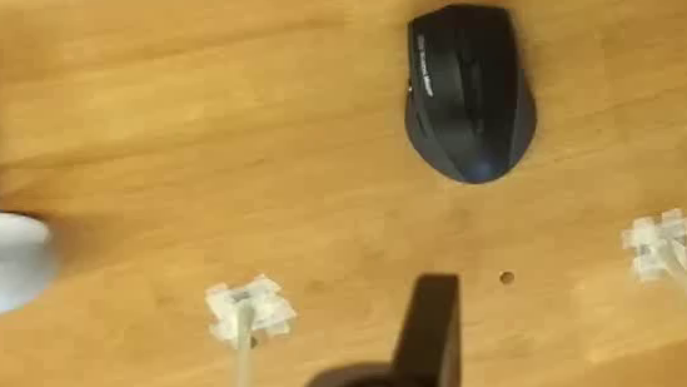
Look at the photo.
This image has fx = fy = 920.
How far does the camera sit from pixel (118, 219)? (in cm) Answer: Approx. 53.3 cm.
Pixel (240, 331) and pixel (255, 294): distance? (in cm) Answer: Approx. 2.3 cm.
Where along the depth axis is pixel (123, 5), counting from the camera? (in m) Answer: Approx. 0.480 m.
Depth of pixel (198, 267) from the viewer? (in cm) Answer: Approx. 54.9 cm.
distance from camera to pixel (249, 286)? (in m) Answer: Approx. 0.555 m.
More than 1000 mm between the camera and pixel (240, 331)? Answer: Nope.
